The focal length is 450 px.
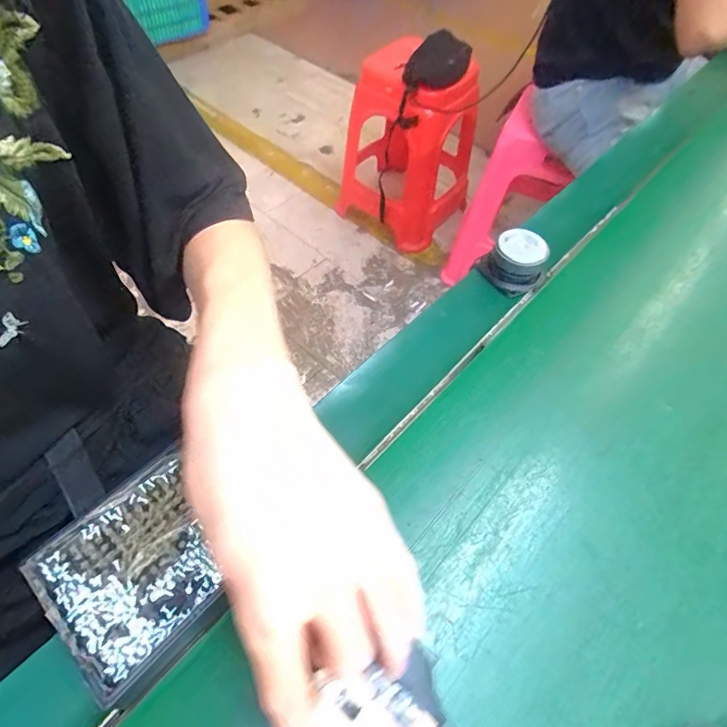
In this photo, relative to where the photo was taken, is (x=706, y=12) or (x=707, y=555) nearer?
(x=707, y=555)

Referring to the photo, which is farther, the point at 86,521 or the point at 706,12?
the point at 706,12

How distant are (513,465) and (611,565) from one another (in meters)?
0.08

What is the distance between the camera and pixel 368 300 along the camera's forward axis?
1305 millimetres

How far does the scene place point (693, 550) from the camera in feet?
0.90

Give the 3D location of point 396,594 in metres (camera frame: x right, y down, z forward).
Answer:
(0.015, 0.105, 0.206)

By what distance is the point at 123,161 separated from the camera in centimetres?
25.7

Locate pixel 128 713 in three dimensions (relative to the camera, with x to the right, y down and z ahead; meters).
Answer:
(-0.115, 0.172, 0.221)

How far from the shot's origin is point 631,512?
283mm

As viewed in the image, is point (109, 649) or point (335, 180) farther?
point (335, 180)

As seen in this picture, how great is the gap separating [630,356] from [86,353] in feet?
1.31

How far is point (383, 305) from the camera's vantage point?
1.29 metres

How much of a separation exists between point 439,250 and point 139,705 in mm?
1394

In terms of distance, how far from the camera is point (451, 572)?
25.9 cm

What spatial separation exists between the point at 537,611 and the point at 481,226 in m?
1.11

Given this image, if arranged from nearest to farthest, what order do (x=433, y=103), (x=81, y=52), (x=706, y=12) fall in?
(x=81, y=52)
(x=706, y=12)
(x=433, y=103)

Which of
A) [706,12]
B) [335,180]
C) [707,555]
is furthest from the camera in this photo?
[335,180]

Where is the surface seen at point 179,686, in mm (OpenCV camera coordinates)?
(-94, 165, 231)

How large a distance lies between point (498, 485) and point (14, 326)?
1.001 feet

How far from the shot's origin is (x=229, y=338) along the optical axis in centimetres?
24.6

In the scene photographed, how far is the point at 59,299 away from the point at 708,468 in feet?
1.41

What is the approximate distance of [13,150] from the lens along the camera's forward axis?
0.22 m

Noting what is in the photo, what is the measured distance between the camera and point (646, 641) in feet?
0.81
